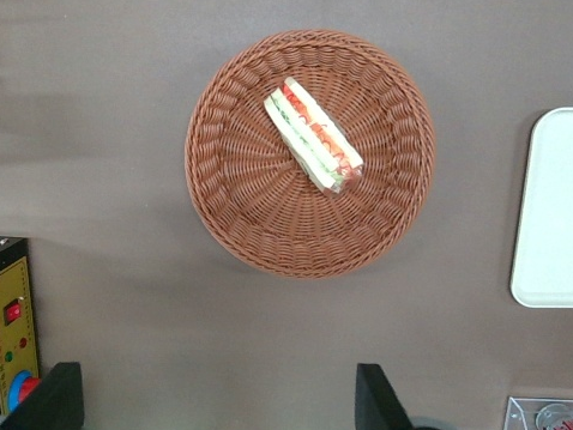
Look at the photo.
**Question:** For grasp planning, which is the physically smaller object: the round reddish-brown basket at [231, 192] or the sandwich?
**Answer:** The sandwich

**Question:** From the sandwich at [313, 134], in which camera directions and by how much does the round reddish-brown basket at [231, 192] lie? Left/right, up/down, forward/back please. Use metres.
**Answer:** Left: 0.093 m, down: 0.054 m, forward: 0.107 m

